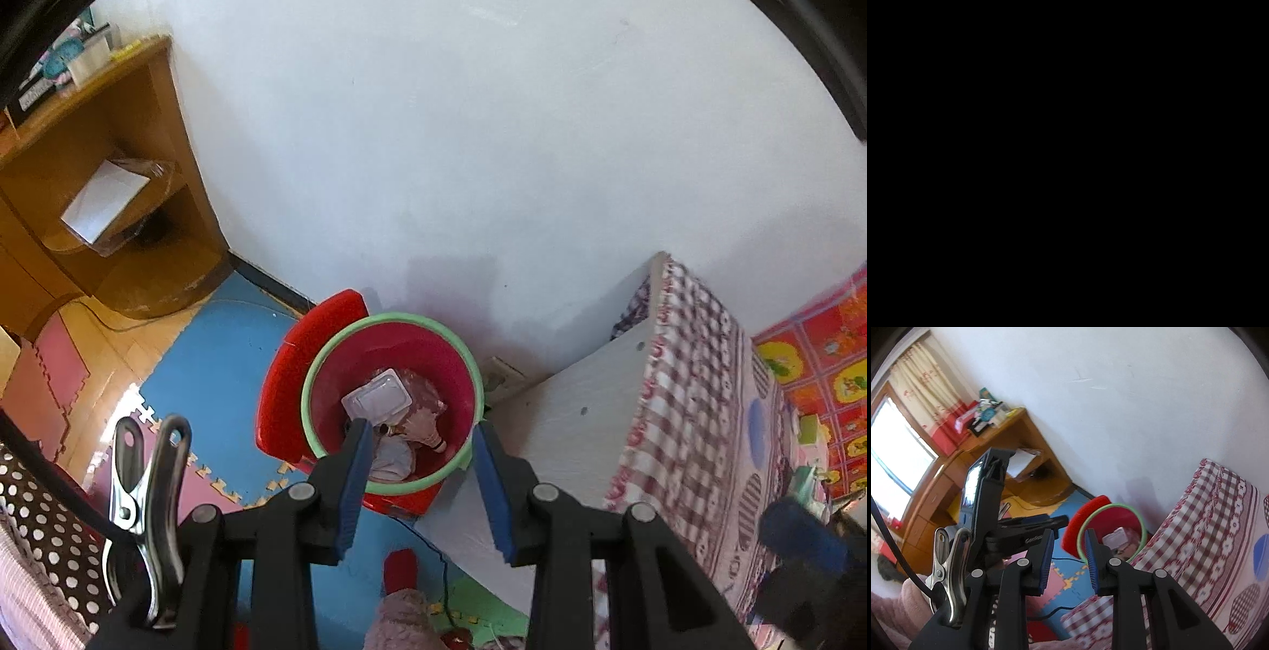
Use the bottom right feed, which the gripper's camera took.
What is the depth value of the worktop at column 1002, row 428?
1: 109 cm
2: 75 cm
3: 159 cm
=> 2: 75 cm
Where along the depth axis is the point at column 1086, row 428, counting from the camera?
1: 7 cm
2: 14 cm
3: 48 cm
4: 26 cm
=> 3: 48 cm
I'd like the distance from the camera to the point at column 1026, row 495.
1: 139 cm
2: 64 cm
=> 1: 139 cm
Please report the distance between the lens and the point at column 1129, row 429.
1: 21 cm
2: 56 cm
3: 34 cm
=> 3: 34 cm
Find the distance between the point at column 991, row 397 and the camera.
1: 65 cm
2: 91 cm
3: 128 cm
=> 2: 91 cm
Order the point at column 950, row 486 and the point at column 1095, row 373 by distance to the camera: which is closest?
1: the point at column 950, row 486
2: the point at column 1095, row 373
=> 2: the point at column 1095, row 373
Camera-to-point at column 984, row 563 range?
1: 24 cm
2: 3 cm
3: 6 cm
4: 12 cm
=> 4: 12 cm
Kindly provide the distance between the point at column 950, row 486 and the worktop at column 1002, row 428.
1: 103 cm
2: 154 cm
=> 1: 103 cm
